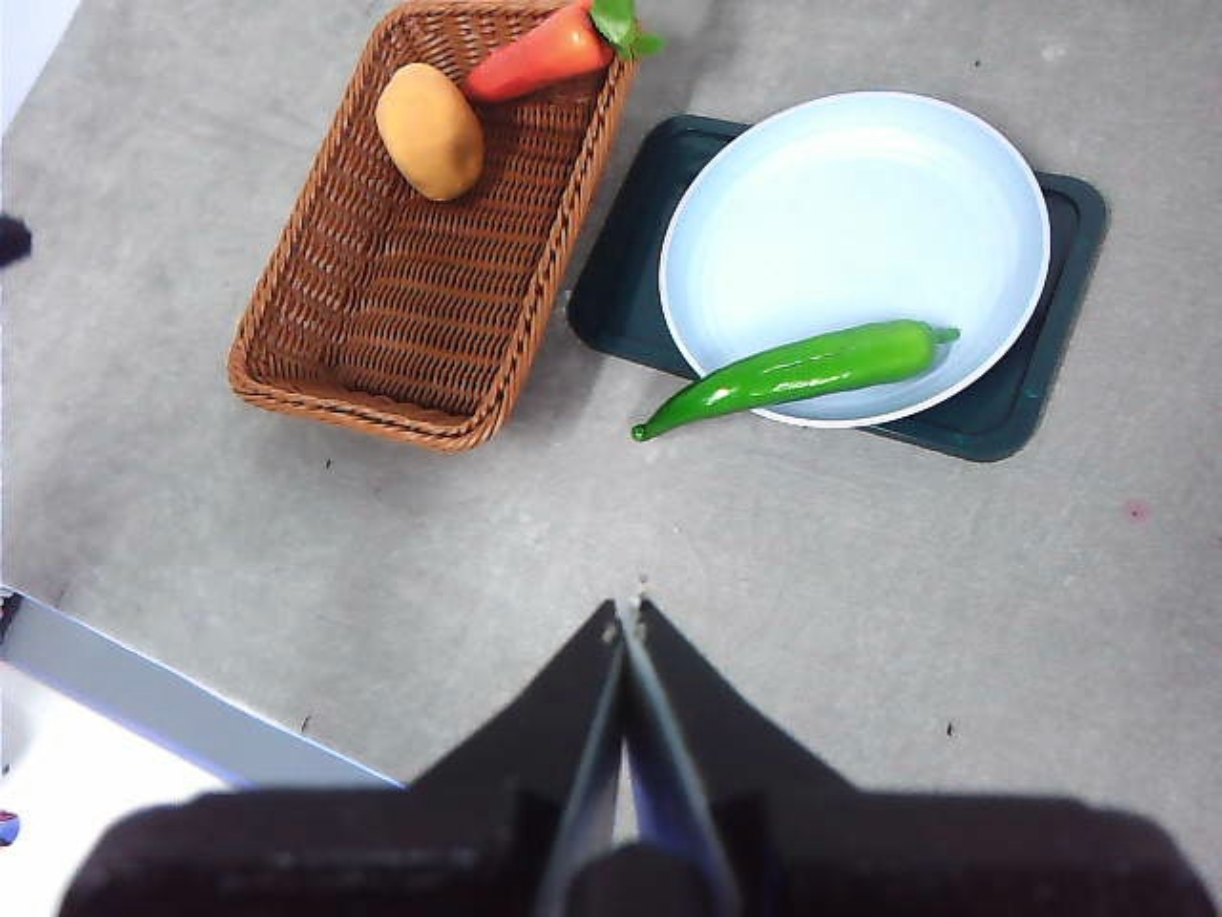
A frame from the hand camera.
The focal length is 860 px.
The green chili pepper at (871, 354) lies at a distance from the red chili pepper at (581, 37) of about 0.240 metres.
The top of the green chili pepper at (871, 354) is 0.048 metres above the table.
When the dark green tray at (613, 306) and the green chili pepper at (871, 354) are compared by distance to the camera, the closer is the green chili pepper.
